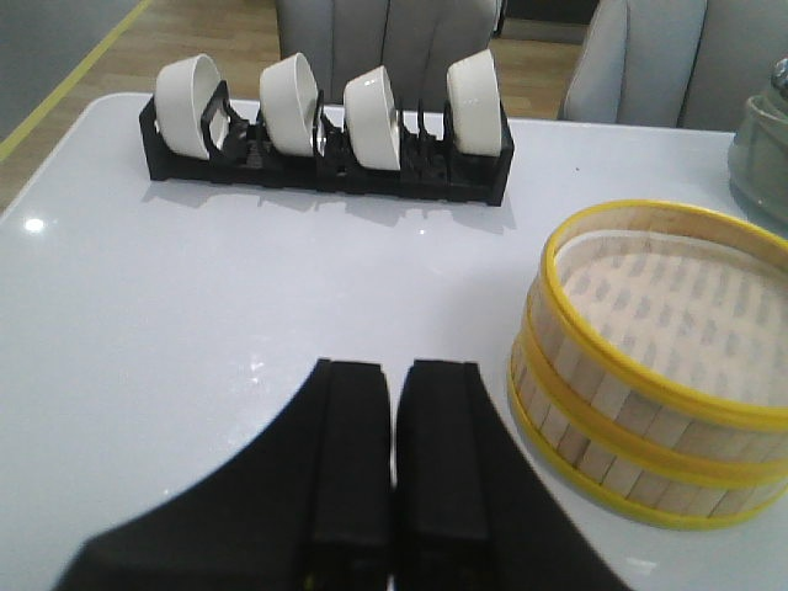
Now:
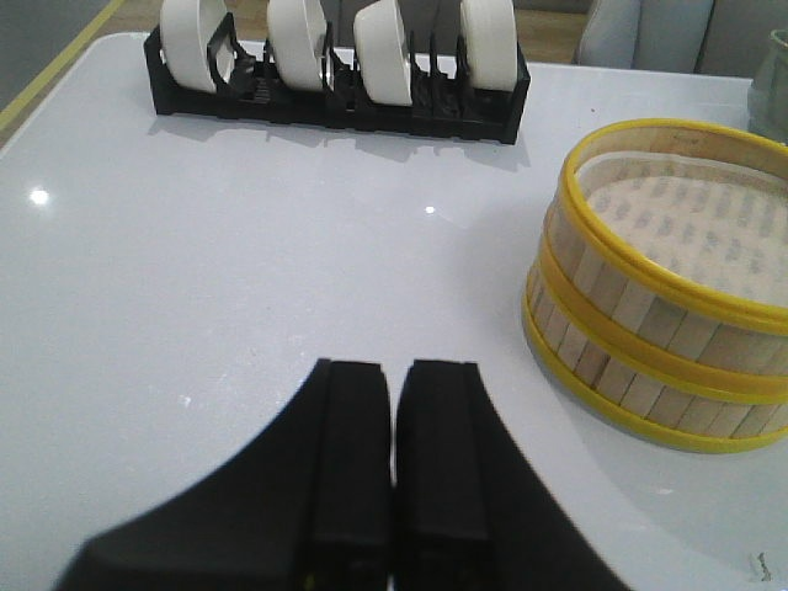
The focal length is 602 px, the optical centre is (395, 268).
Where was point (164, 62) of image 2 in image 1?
[158, 131]
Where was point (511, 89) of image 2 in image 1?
[496, 154]
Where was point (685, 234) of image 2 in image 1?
[662, 316]
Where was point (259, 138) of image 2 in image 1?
[251, 203]
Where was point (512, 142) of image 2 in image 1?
[499, 203]
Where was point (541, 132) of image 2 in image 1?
[526, 192]
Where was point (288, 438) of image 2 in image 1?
on the gripper
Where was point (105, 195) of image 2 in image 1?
[100, 267]
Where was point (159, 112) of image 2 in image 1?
[153, 178]
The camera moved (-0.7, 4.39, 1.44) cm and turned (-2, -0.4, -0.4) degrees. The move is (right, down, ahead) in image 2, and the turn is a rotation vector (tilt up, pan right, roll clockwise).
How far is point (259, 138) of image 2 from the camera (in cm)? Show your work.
Same point in image 1: (251, 203)
Lens distortion: small
Corrected for the turn = (251, 203) rotated by (2, 0.4, 0.4) degrees = (255, 181)
Parallax in y = 181 - 138 = 43 px
Pixels from centre = 181 - 268 = -87 px
Depth = (focal length * move down - pixels from centre * move ahead) / parallax = (602 * 4.39 - (-87) * 1.44) / 43 = (2642.78 - (-125.28)) / 43 = 2768.06 / 43 = 64.4 cm
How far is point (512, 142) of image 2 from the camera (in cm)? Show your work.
Same point in image 1: (499, 203)
Lens distortion: small
Corrected for the turn = (499, 203) rotated by (2, 0.4, 0.4) degrees = (504, 182)
Parallax in y = 182 - 142 = 40 px
Pixels from centre = 182 - 268 = -86 px
Depth = (focal length * move down - pixels from centre * move ahead) / parallax = (602 * 4.39 - (-86) * 1.44) / 40 = (2642.78 - (-123.84)) / 40 = 2766.62 / 40 = 69.2 cm
